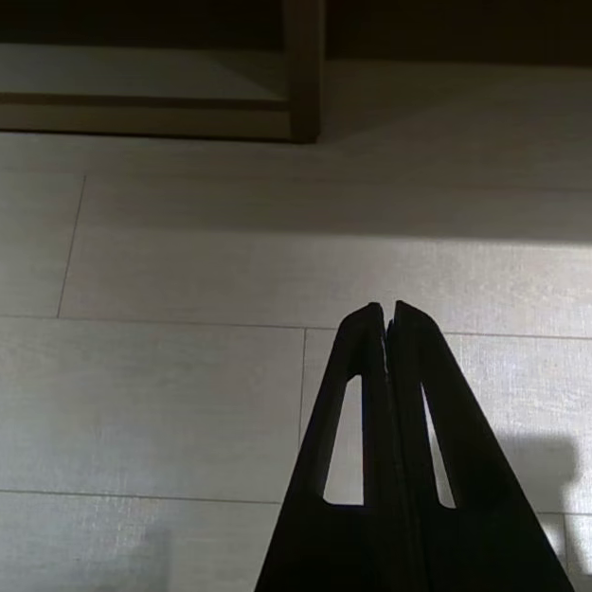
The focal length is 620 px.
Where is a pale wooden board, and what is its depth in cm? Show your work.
Position in the image: (59, 405)
Edge pixels: (6, 487), (13, 318)
Apparent span = √((13 − 6)² + (487 − 318)²) = 169 px
Actual span ≈ 19.0 cm
Distance from the camera = focal length × actual span ÷ apparent span = 620 × 19.0 ÷ 169 = 69.7 cm
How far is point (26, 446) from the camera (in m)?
0.661
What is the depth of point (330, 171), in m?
0.765
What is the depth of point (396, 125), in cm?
78.6
